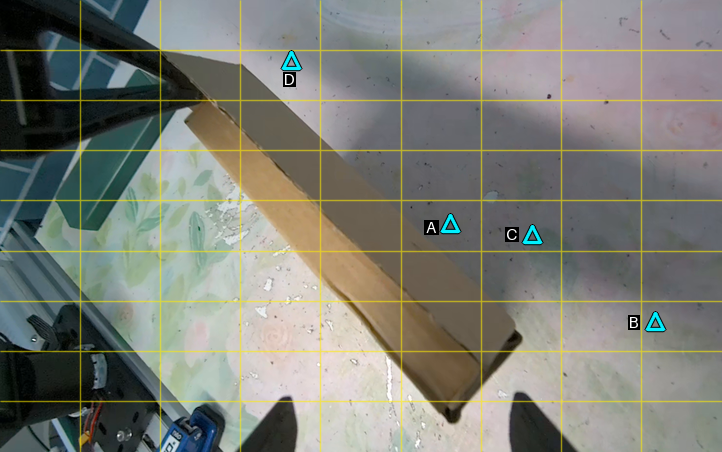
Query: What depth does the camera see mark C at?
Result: 23.9 cm
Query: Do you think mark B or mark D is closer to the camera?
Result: Mark B
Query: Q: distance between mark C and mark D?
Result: 30.8 cm
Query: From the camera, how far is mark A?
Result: 26.8 cm
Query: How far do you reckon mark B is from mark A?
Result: 15.1 cm
